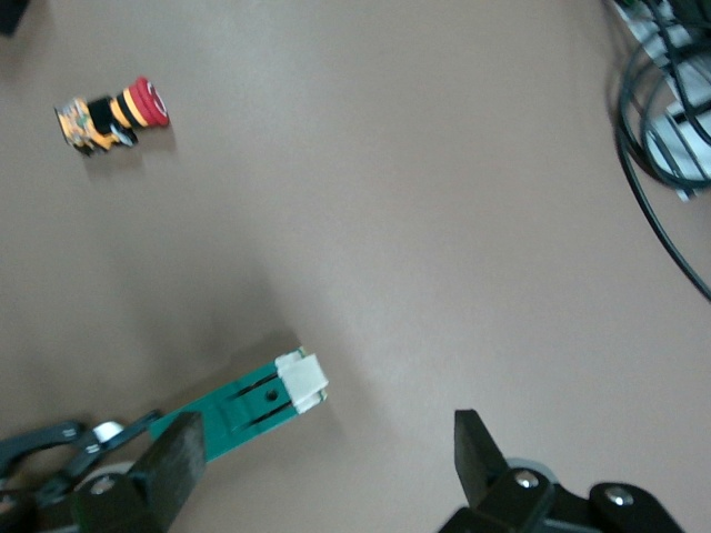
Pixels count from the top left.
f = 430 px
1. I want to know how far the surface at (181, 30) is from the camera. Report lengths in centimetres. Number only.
37.9
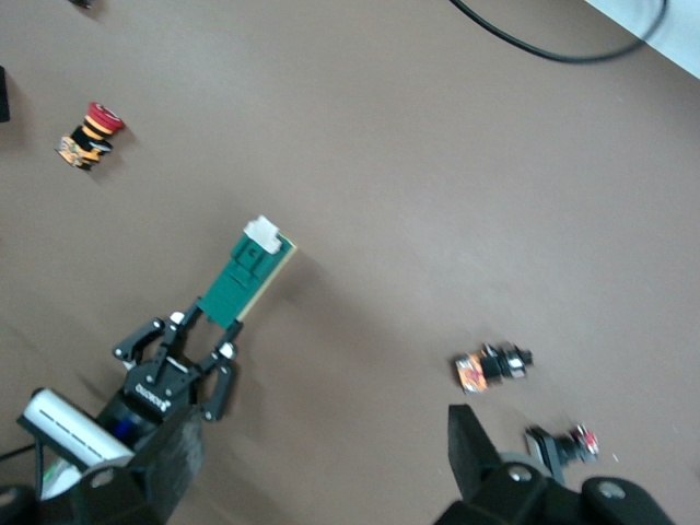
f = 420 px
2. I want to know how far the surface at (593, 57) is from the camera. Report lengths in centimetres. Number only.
44.4
